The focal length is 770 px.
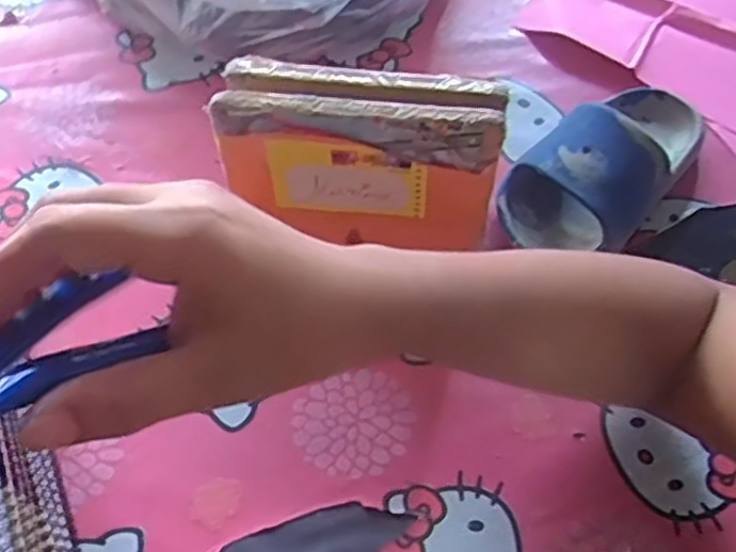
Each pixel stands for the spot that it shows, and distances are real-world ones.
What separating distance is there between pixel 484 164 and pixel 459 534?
0.200 meters

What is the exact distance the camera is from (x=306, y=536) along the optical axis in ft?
1.306

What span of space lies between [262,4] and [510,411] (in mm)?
305

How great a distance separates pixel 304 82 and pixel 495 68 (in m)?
0.214

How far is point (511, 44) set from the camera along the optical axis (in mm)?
595

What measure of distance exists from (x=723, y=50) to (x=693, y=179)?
135 millimetres

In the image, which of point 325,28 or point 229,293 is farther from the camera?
point 325,28

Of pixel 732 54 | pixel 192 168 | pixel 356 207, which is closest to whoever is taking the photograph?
pixel 356 207

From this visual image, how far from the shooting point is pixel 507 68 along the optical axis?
1.905ft

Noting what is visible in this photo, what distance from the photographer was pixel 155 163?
528 mm

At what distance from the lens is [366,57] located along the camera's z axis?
1.919ft

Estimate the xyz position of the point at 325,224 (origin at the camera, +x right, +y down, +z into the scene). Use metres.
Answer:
(-0.026, -0.032, 0.478)

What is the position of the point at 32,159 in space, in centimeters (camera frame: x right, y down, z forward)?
(-23.3, -8.1, 53.2)

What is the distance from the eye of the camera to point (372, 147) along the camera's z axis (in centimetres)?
42.2

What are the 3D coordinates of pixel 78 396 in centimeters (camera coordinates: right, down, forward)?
(-8.2, 3.4, 21.8)

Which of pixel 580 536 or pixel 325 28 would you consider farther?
pixel 325 28

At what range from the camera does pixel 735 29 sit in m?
0.594

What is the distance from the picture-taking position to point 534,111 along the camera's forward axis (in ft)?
1.835

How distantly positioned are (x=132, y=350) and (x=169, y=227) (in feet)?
0.134

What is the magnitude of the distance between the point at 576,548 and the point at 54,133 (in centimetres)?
43.7

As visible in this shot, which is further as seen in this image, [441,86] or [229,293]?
[441,86]

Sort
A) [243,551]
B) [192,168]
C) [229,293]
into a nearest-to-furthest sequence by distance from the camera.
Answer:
[229,293] → [243,551] → [192,168]

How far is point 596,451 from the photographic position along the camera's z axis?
0.420m
